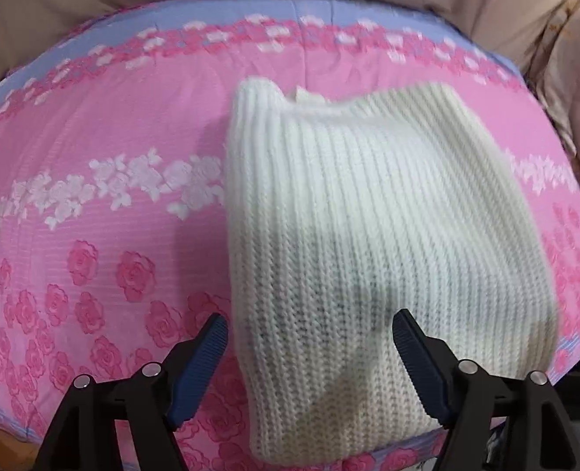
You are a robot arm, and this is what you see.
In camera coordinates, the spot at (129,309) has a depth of 6.5 in.
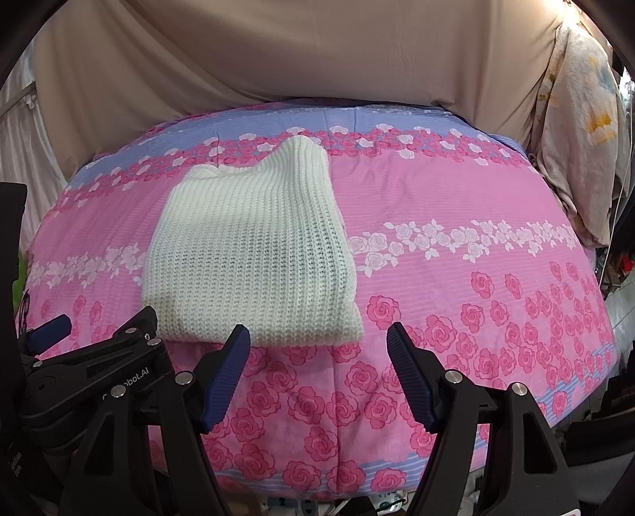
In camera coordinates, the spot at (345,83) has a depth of 19.5 in.
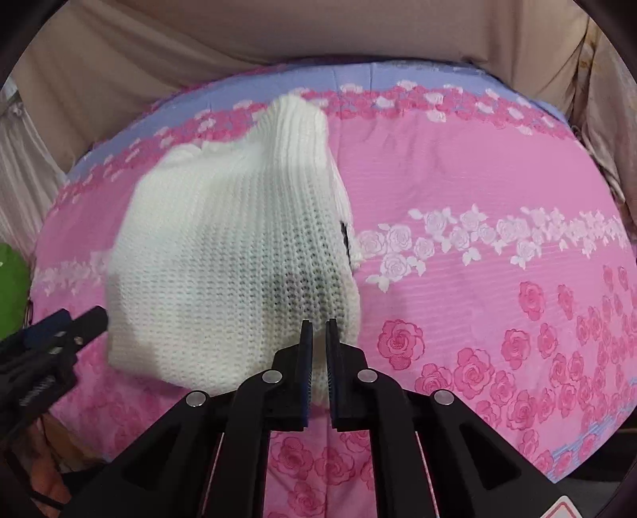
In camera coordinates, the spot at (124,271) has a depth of 6.1 in.
